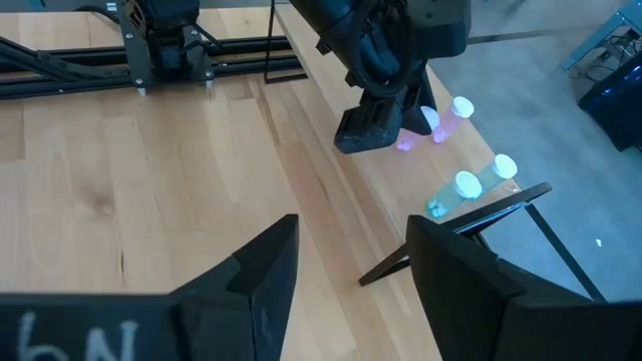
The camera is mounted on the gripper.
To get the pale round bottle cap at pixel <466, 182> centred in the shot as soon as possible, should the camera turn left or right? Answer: right
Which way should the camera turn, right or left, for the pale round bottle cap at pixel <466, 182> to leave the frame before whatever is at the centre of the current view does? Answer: left
